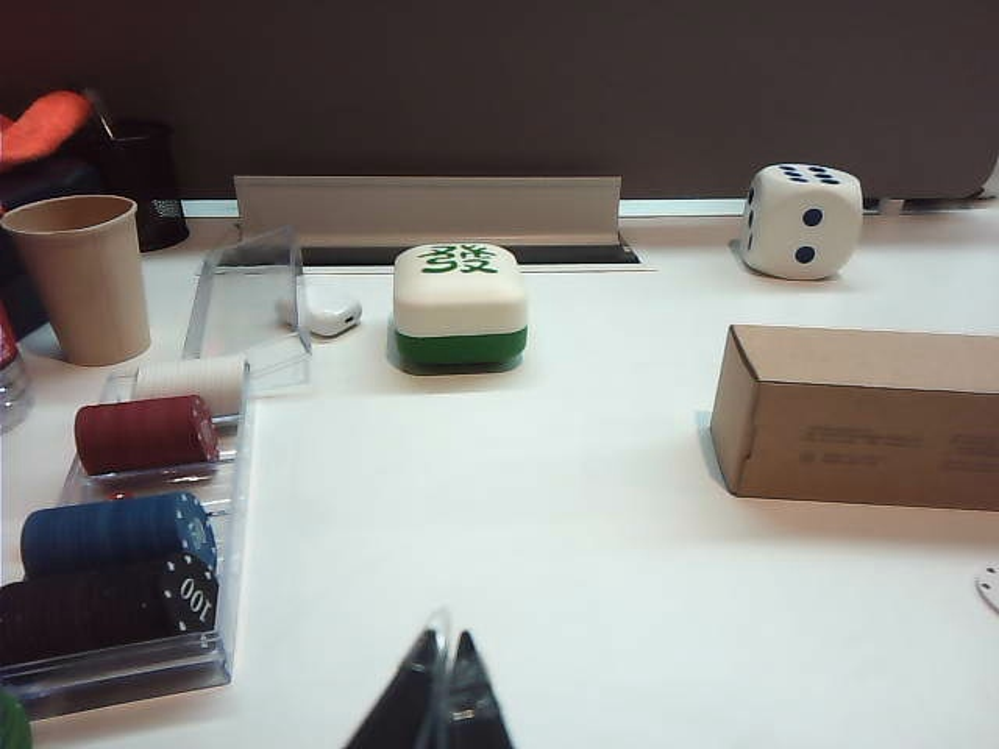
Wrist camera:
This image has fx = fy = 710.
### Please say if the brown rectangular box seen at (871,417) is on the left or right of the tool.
right

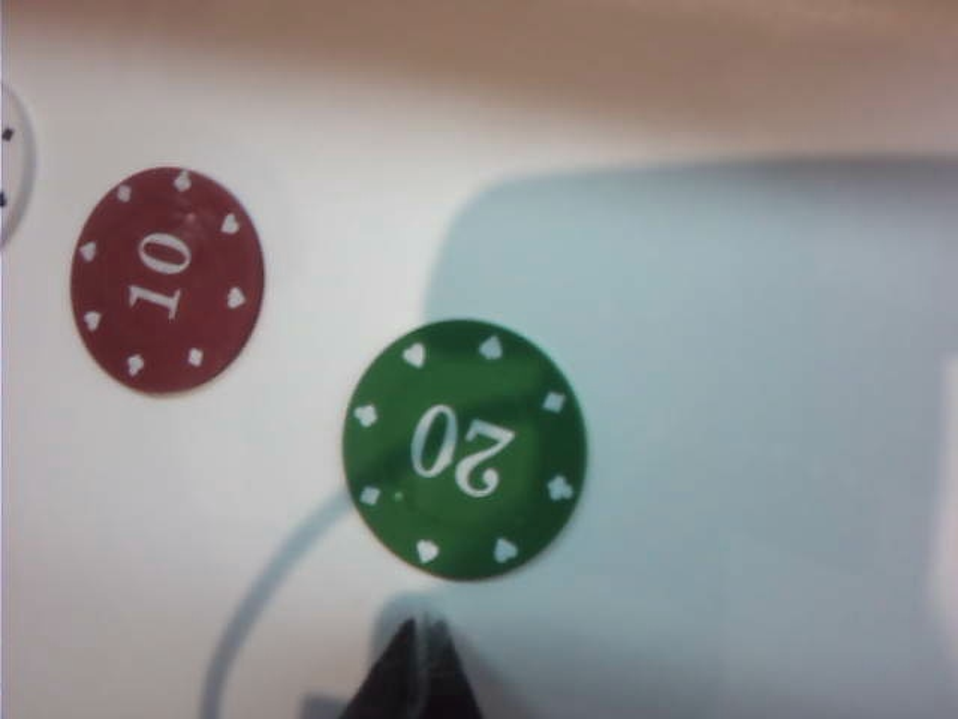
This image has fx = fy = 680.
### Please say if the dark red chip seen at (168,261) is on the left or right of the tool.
left

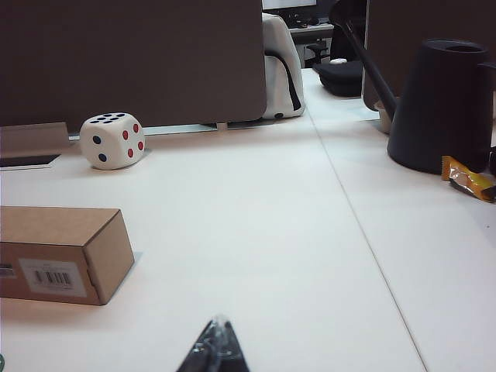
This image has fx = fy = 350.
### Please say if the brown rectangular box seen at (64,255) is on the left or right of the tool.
left

